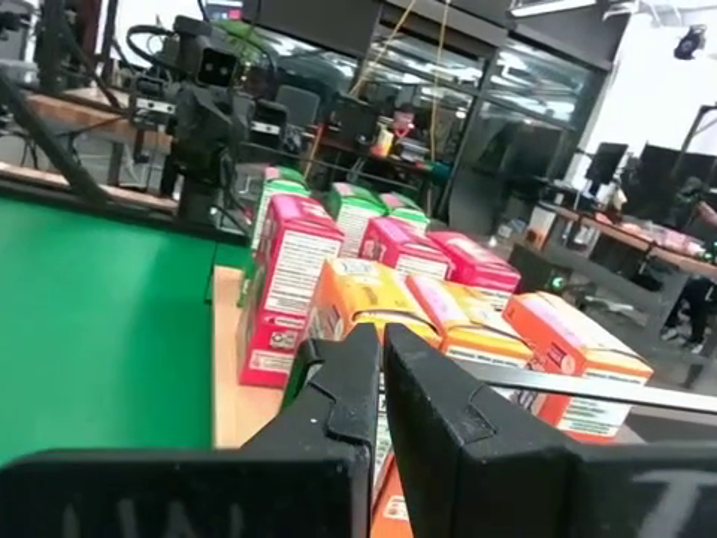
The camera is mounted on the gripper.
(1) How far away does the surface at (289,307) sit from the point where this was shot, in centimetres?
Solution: About 31.4 centimetres
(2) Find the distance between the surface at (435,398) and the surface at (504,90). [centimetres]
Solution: About 527.8 centimetres
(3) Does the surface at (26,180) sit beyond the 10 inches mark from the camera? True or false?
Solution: True
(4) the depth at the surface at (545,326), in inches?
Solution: About 10.1 inches
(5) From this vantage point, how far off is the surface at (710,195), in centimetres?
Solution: About 324.6 centimetres
